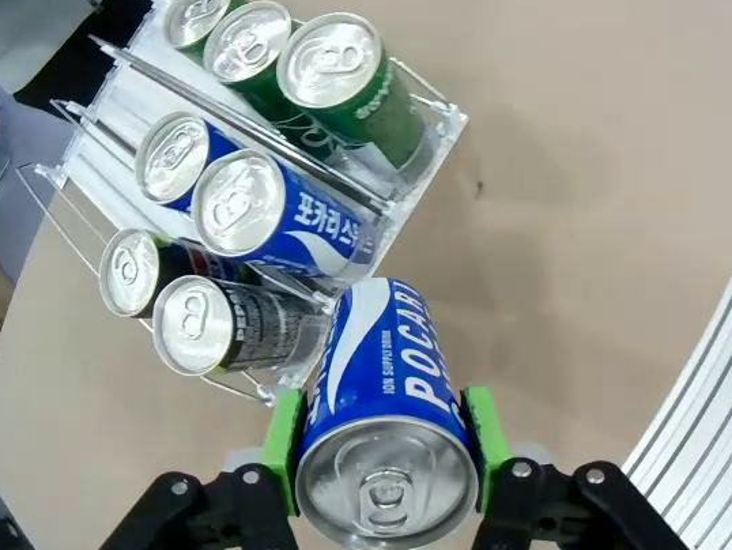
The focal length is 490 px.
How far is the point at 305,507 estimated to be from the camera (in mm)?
116

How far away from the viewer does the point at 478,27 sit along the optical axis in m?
0.343

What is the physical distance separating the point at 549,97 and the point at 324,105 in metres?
0.191

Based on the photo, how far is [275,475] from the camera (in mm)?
109

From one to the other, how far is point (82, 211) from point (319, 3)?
31.9 cm

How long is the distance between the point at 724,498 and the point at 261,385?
1.471 feet

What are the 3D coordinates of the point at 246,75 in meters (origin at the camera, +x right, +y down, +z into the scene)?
(-0.061, -0.101, 0.230)

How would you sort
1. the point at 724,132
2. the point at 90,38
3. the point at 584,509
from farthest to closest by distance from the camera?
the point at 90,38
the point at 724,132
the point at 584,509

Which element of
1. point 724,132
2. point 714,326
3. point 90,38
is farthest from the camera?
point 90,38

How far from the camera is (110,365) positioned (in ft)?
1.384

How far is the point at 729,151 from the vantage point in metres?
0.274

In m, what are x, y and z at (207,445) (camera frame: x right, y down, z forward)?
(-0.133, 0.143, 0.380)

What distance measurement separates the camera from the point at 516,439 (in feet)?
1.004

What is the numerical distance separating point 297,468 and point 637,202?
0.287 metres

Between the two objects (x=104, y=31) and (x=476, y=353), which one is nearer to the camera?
(x=476, y=353)

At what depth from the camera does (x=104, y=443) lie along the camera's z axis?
41.8 centimetres

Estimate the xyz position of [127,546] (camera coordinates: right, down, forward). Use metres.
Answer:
(-0.050, 0.056, 0.082)

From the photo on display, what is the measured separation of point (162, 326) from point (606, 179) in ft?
0.967

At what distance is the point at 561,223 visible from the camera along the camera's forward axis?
1.021 ft

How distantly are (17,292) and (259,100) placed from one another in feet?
1.480

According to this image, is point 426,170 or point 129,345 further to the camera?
point 129,345

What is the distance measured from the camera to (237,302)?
0.247 metres

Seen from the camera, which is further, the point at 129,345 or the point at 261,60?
the point at 129,345
